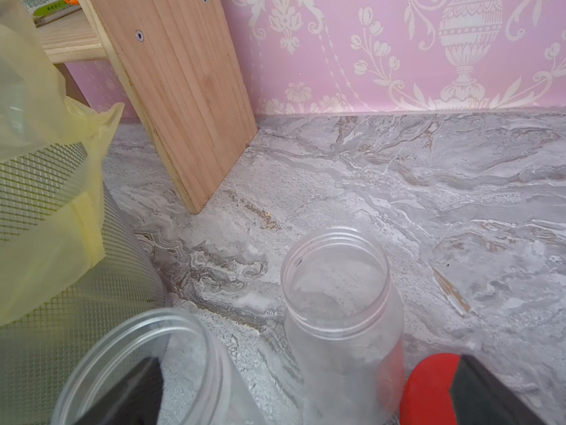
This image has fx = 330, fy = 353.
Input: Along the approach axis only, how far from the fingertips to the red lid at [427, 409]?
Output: Approx. 6.9cm
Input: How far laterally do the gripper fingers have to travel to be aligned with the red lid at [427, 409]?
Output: Right by 7.9cm
